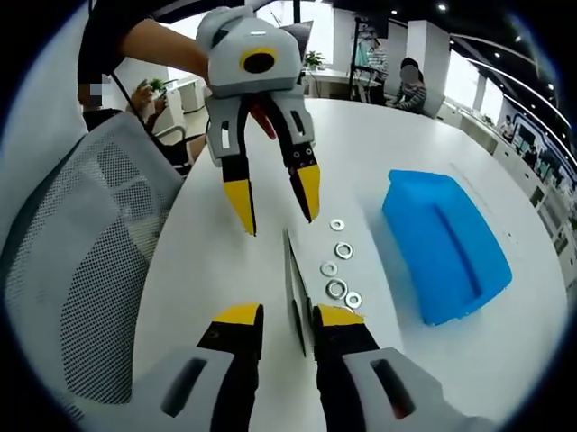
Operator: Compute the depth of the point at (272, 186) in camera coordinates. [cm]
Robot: 24.9 cm.
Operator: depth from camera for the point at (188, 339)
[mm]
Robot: 120 mm.
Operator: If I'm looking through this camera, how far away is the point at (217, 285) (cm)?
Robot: 15.7 cm.
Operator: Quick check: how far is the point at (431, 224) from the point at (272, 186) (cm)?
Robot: 22.0 cm.
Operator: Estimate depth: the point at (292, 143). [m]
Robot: 0.155 m.
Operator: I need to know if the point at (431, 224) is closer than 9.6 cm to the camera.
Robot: No.
